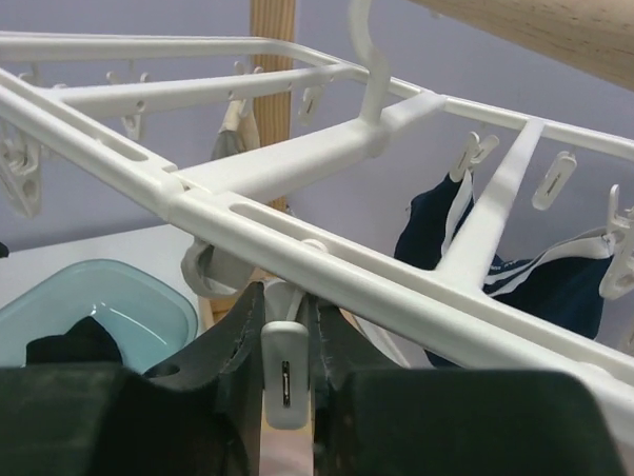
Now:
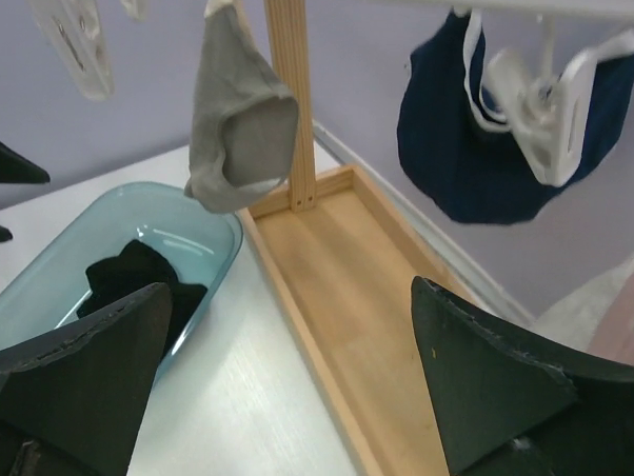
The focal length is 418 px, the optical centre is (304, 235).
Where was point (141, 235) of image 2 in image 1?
[94, 313]
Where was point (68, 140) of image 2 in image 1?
[49, 204]
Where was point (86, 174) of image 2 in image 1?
[60, 237]
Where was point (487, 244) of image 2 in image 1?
hidden
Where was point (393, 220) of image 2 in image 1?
hidden
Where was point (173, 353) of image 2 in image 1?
hidden
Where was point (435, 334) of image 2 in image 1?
on the gripper
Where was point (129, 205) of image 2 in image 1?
[89, 281]
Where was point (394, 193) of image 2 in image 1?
hidden
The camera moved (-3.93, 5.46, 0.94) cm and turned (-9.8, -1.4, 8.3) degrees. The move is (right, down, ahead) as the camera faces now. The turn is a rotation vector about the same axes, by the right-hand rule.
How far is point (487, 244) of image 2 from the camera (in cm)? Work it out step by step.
Match in image 1: hidden, so can't triangulate
Estimated depth: about 63.7 cm
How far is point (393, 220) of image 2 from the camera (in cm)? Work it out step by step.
Match in image 1: hidden, so can't triangulate
Estimated depth: about 67.3 cm
